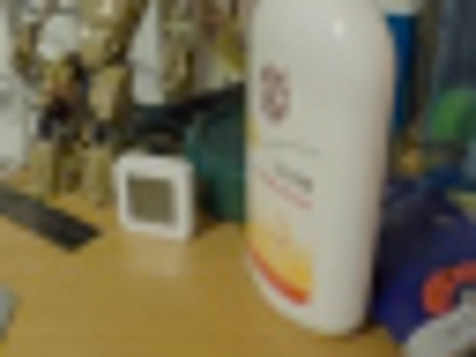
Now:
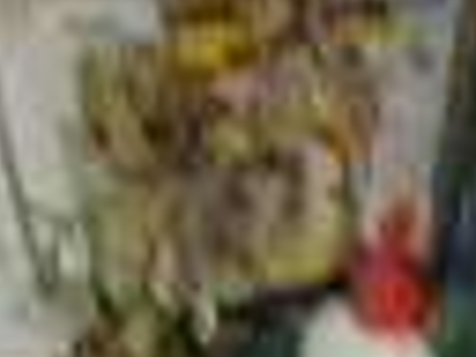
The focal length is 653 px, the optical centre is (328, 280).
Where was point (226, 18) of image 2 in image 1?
out of view
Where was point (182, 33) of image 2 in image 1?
out of view
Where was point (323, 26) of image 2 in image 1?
out of view
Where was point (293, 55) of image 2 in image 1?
out of view
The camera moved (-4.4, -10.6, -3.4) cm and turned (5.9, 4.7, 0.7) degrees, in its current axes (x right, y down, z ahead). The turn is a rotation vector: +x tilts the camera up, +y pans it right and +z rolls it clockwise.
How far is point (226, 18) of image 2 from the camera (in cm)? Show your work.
In image 1: out of view, so can't triangulate
Estimated depth ≈ 39.1 cm
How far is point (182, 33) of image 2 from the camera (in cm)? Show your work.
In image 1: out of view, so can't triangulate
Estimated depth ≈ 39.1 cm
